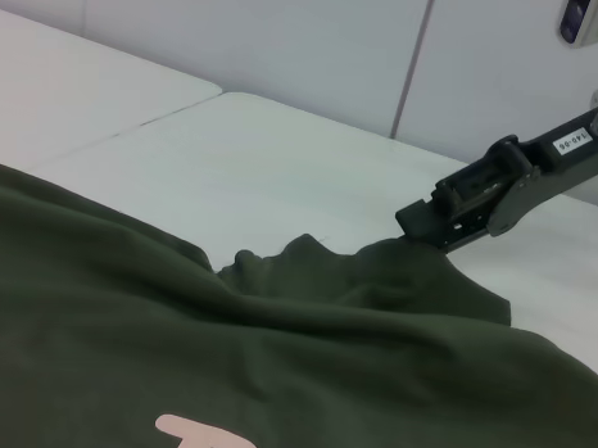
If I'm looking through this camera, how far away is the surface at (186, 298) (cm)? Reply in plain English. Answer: Looking through the camera, the surface at (186, 298) is about 42.2 centimetres away.
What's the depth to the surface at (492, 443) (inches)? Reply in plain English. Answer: The range from the camera to the surface at (492, 443) is 15.0 inches.
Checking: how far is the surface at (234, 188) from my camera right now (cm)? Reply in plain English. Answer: From where the picture was taken, the surface at (234, 188) is about 60.1 centimetres away.
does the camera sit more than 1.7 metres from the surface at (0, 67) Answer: no
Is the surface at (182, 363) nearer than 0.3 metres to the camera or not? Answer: no
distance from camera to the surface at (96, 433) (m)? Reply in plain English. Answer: The surface at (96, 433) is at a depth of 0.329 metres.
